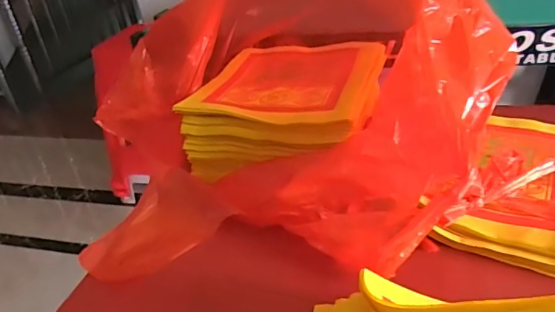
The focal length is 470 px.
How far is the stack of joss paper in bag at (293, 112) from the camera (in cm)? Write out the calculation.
Edge pixels: (180, 128), (383, 66)
True size ~ 30.8 cm
Size in the image = sqrt((383 - 180)**2 + (128 - 66)**2) = 212 px
Depth = focal length * true size / size in the image = 470 * 30.8 / 212 = 68.3 cm
